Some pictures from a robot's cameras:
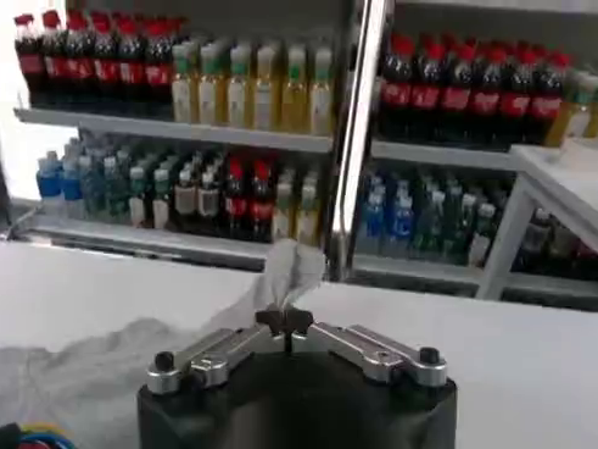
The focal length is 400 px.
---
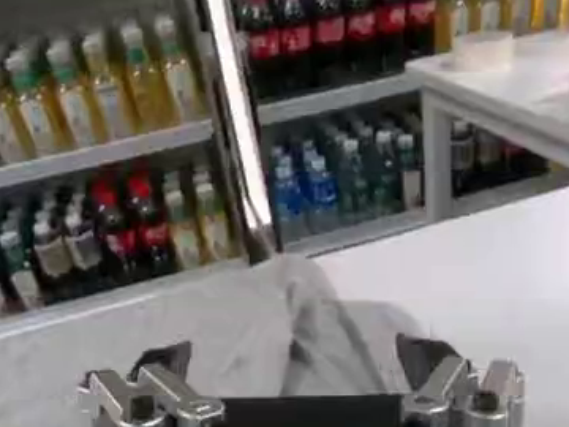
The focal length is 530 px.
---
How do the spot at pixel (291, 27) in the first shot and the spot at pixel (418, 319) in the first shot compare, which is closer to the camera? spot at pixel (418, 319) in the first shot
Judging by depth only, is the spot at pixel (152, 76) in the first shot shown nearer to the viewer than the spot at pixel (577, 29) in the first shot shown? Yes.
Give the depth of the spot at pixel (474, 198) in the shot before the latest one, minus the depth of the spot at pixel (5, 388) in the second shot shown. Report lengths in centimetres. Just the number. 76.9
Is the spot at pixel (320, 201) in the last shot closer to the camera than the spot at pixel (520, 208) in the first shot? No.
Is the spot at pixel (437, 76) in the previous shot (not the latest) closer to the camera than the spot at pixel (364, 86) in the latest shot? Yes.
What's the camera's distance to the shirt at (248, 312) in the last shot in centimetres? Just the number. 37.4
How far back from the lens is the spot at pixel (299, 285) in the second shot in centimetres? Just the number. 39.2
